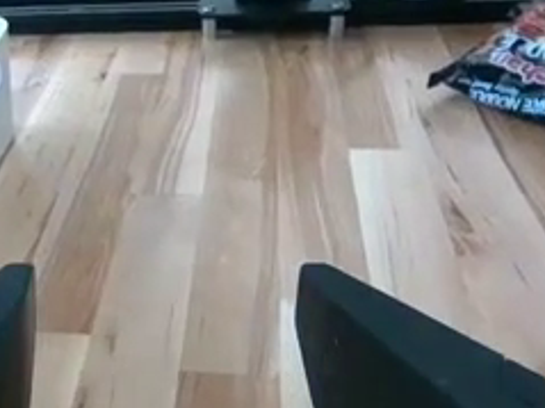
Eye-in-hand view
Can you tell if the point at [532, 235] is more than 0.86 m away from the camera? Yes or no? no
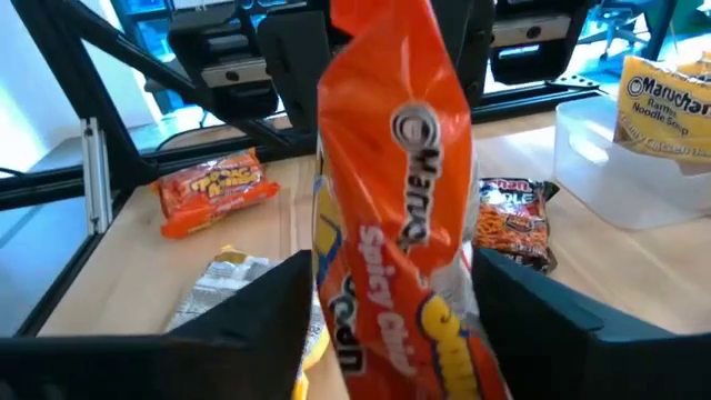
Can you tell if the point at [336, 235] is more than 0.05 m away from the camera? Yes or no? yes
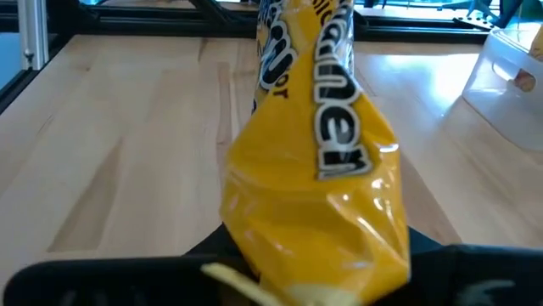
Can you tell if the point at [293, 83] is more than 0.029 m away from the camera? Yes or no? yes
